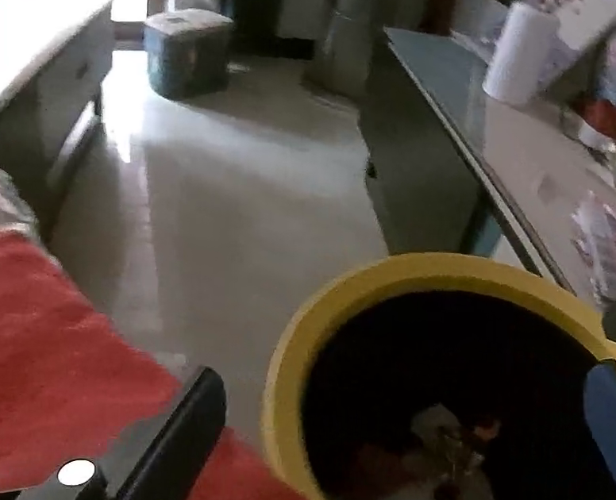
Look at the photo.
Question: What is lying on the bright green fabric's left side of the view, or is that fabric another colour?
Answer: The fabric is red, not green.

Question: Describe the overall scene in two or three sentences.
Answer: The view looks down into a dark round bin with a yellow rim that has some bits of litter inside. Red fabric lies on the left, and a counter with assorted items runs along the right. A shiny pale floor stretches between the furniture toward the back of the room.

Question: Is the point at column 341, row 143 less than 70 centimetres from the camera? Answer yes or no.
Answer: No.

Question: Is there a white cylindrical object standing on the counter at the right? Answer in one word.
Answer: Yes

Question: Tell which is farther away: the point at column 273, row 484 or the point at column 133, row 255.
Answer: The point at column 133, row 255.

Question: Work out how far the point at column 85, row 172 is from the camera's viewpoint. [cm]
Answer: Roughly 123.8 centimetres.

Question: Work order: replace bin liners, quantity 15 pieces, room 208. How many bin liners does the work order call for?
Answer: 15 pieces

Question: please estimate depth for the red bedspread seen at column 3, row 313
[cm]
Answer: Roughly 18.7 centimetres.

